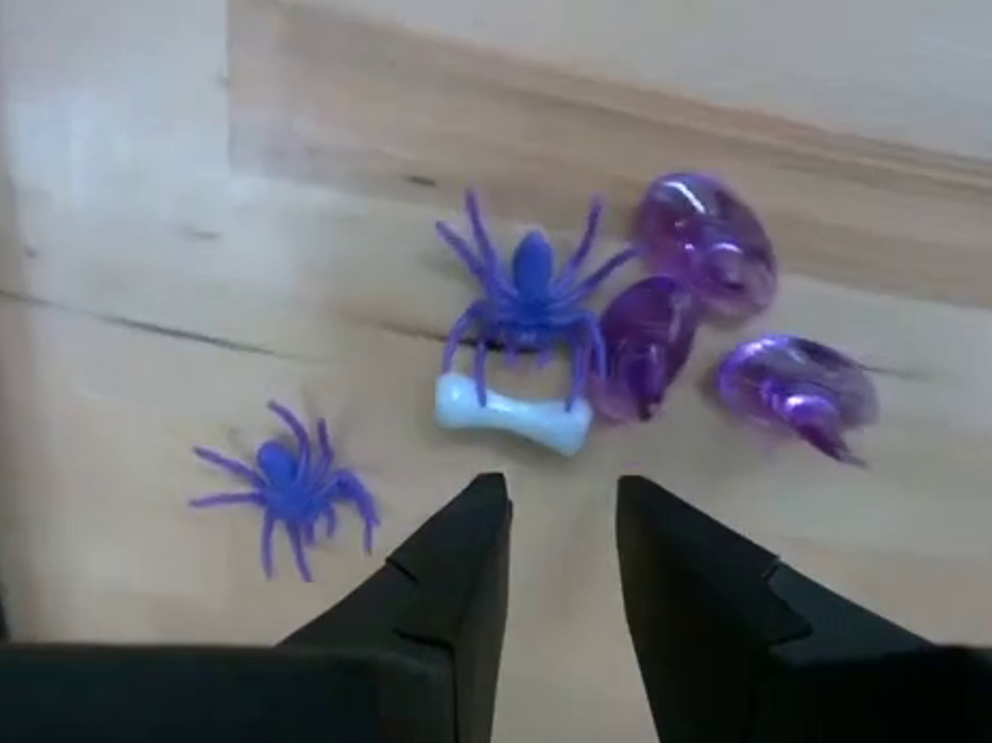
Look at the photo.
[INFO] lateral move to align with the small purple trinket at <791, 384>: 3 centimeters to the right
